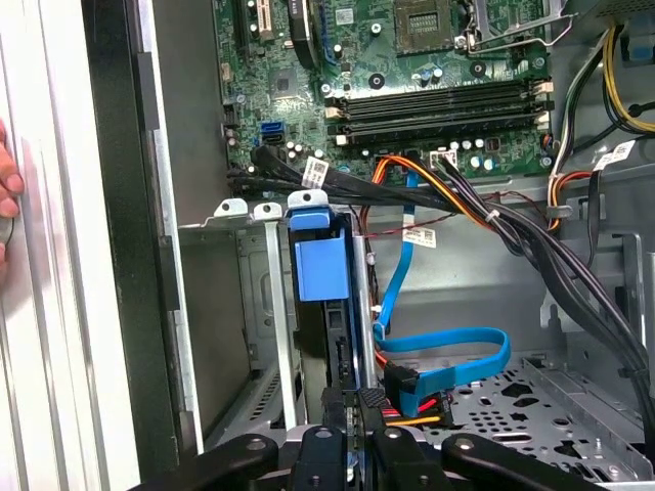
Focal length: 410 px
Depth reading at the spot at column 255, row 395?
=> ~0.272 metres
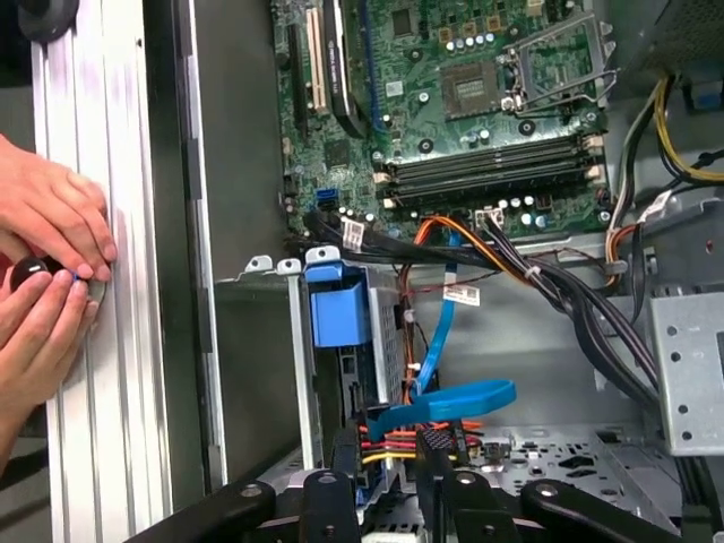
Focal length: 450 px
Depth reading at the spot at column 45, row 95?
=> ~0.482 metres
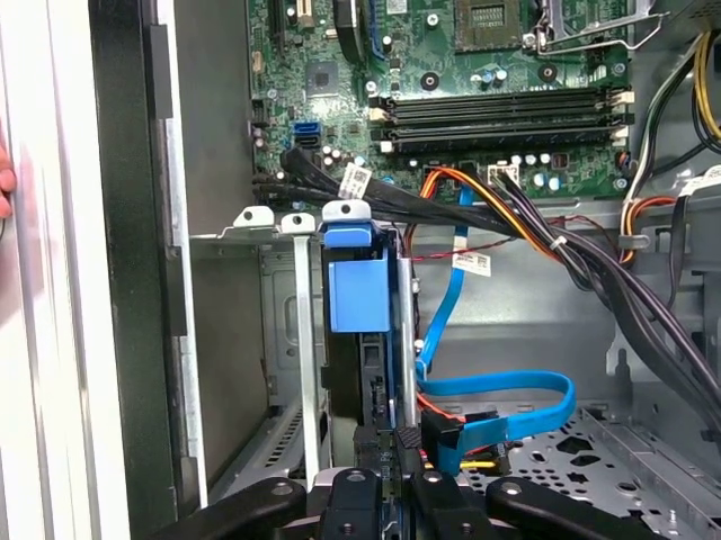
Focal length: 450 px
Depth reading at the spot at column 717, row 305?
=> ~0.239 metres
